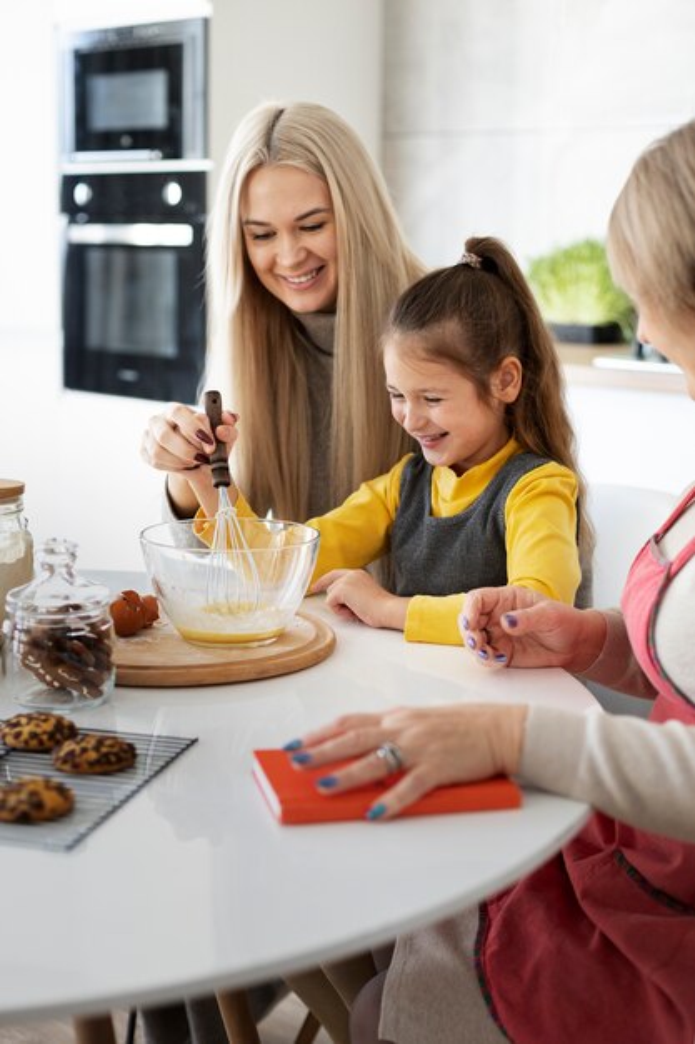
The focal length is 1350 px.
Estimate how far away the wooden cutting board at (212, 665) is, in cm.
131.5
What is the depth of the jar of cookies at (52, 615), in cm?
118.5
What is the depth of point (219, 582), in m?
1.354
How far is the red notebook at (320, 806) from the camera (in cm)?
98.5
